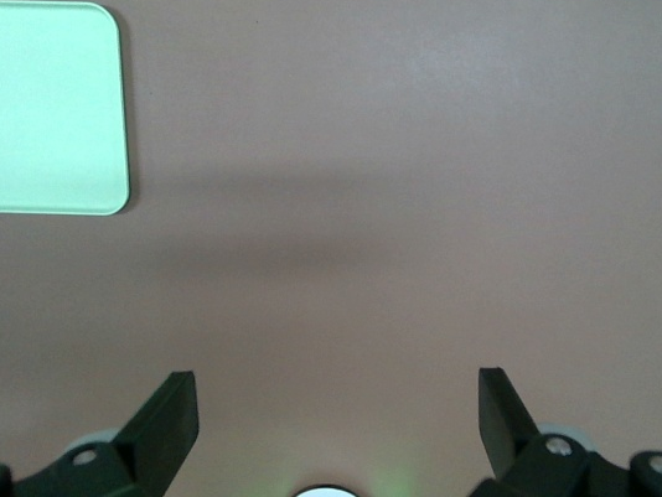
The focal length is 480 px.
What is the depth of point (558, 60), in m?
0.585
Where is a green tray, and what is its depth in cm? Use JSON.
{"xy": [48, 143], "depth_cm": 62.0}
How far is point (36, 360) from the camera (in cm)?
68.9
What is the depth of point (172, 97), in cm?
60.7
